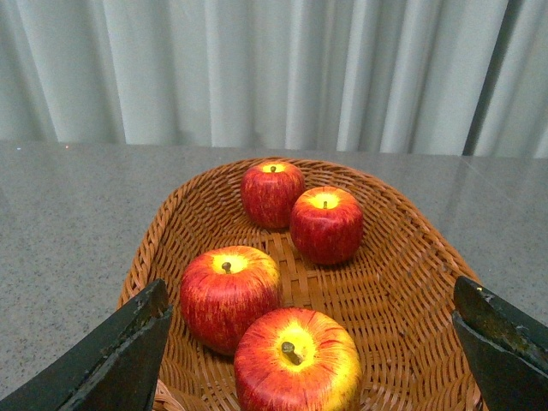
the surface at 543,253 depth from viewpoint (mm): 379
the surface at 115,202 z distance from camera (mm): 462
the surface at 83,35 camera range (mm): 603
